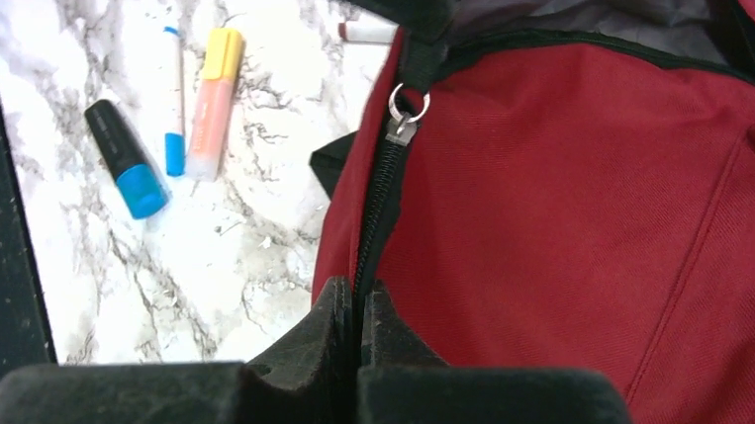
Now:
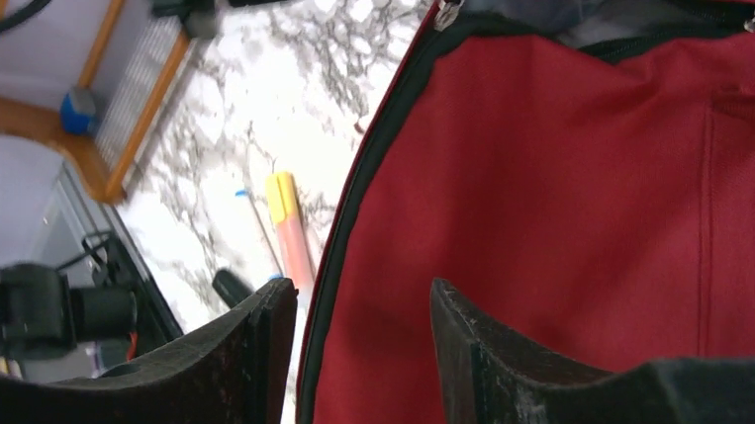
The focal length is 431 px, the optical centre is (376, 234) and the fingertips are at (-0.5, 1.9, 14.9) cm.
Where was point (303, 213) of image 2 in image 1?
[239, 85]
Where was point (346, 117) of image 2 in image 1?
[332, 14]
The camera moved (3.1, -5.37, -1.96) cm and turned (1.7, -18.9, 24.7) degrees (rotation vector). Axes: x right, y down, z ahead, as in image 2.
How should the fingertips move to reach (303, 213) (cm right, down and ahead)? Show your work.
Same point in image 1: (239, 85)
Lens distortion: small
With the camera's turn undone = (239, 85) rotated by (-1.7, 18.9, -24.7) degrees = (339, 145)
Parallax in y = 145 - 213 = -68 px
Pixels from centre = 145 - 234 = -89 px
Depth = (focal length × move down - pixels from centre × move ahead) / parallax = (431 × (-5.37) - (-89) × (-1.96)) / (-68) = (-2314.47 - 174.44) / (-68) = -2488.91 / (-68) = 36.6 cm
Right of the camera = (x - centre x) × depth / focal length = (303 - 376) × 36.6 / 431 = -6.2 cm
Down from the camera = (y - centre y) × depth / focal length = (213 - 234) × 36.6 / 431 = -1.8 cm
From the fingertips = (right, down, depth) - fingertips = (-6.2, -1.8, 36.6) - (-0.5, 1.9, 14.9) = (-5.7, -3.7, 21.7) cm
Between the fingers? no
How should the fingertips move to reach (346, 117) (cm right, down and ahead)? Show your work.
Same point in image 1: (332, 14)
Lens distortion: small
With the camera's turn undone = (332, 14) rotated by (-1.7, 18.9, -24.7) degrees = (387, 40)
Parallax in y = 40 - 117 = -77 px
Pixels from centre = 40 - 234 = -194 px
Depth = (focal length × move down - pixels from centre × move ahead) / parallax = (431 × (-5.37) - (-194) × (-1.96)) / (-77) = (-2314.47 - 380.24) / (-77) = -2694.71 / (-77) = 35.0 cm
Right of the camera = (x - centre x) × depth / focal length = (346 - 376) × 35.0 / 431 = -2.4 cm
Down from the camera = (y - centre y) × depth / focal length = (117 - 234) × 35.0 / 431 = -9.5 cm
From the fingertips = (right, down, depth) - fingertips = (-2.4, -9.5, 35.0) - (-0.5, 1.9, 14.9) = (-1.9, -11.4, 20.1) cm
Between the fingers? no
